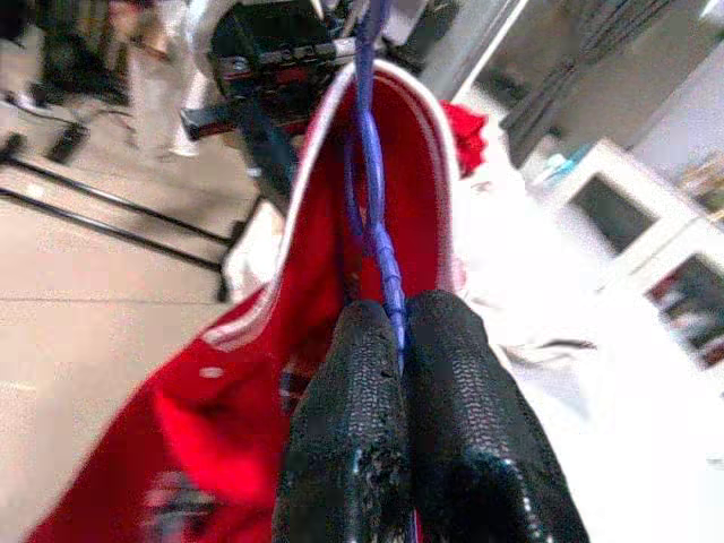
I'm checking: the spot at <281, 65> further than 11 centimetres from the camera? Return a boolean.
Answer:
true
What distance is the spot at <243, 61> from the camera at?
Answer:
19 centimetres, roughly.
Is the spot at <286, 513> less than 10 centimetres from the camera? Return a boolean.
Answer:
true
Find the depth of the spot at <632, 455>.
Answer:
Somewhere near 46 centimetres.
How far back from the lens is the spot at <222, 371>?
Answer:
The camera is 20 centimetres from the spot at <222, 371>.
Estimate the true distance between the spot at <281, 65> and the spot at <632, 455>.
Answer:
49 centimetres
